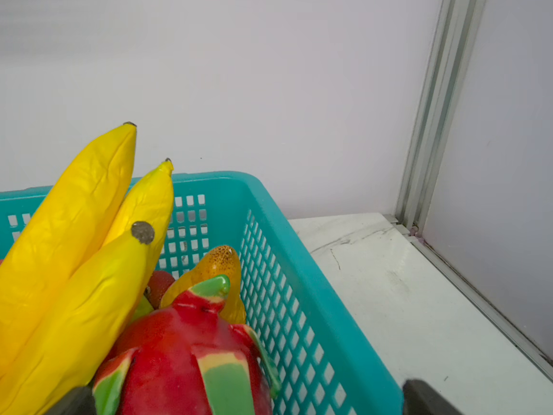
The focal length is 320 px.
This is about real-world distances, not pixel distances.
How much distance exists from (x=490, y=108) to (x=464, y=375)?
262mm

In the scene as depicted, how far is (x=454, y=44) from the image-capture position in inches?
15.71

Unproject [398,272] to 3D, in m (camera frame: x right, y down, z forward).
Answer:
(0.129, 0.066, 0.363)

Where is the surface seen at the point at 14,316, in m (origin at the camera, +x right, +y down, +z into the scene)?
(-0.129, 0.050, 0.146)

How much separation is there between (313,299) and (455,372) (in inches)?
6.62

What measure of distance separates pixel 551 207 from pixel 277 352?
0.29 m

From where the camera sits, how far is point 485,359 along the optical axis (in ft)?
0.90

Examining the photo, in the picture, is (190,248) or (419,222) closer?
(190,248)

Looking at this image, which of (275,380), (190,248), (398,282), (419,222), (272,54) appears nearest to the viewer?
(275,380)

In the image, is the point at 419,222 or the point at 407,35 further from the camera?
the point at 419,222

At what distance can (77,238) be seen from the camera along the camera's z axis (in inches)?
6.23

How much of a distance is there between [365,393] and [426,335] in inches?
7.53

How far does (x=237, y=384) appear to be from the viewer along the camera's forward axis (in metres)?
0.14

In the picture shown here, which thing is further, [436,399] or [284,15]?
[284,15]

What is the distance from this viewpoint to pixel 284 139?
0.42 meters

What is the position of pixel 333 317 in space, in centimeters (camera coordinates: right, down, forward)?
(2.7, 5.0, 15.8)

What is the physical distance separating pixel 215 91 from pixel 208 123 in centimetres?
3.6

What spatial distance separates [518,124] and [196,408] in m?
0.38

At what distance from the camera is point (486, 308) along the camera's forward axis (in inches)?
13.64

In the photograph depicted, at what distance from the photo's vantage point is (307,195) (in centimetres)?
46.9

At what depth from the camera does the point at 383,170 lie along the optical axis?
483 millimetres

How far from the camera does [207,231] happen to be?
0.30 metres

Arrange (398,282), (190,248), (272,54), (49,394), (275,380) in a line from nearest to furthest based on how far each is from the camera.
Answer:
1. (49,394)
2. (275,380)
3. (190,248)
4. (398,282)
5. (272,54)
